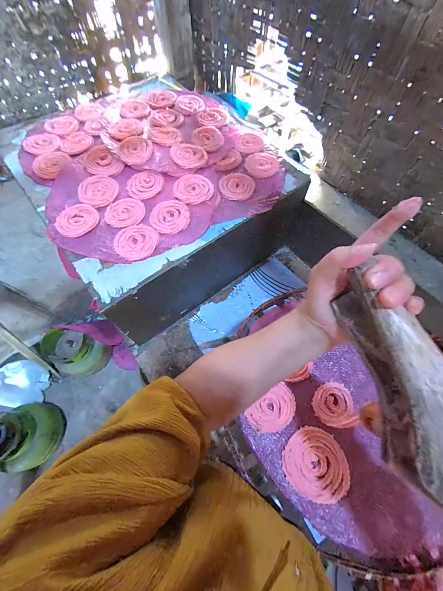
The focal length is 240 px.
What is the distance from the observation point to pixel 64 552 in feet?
0.461

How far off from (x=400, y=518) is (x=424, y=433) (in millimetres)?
260

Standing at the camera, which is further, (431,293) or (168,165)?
(431,293)

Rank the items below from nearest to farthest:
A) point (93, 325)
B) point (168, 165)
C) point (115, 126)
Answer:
1. point (168, 165)
2. point (115, 126)
3. point (93, 325)

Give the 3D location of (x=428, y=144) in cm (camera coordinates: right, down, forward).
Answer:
(43.4, -31.6, 50.8)

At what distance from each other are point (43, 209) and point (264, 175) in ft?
1.561

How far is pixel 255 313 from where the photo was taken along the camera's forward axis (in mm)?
434

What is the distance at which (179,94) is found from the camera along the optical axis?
675mm

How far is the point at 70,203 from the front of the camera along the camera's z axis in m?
0.498

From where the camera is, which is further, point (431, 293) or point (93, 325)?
point (93, 325)

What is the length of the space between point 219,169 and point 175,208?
0.500 ft

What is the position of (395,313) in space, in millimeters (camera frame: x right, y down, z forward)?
(128, 13, 178)

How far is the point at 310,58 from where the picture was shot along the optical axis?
60.7 centimetres

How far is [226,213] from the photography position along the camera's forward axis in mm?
500

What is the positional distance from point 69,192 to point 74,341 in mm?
881

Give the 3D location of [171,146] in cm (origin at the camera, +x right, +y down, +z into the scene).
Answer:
(-11.3, -34.0, 55.0)

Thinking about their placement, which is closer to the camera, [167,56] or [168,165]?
[168,165]

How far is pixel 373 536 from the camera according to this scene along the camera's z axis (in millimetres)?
303

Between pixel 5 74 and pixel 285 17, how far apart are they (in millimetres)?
796

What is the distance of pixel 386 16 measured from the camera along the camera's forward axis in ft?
1.494

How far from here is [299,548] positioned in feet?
0.870

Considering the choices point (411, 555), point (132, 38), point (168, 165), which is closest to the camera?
point (411, 555)

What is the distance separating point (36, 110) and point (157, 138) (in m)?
0.573
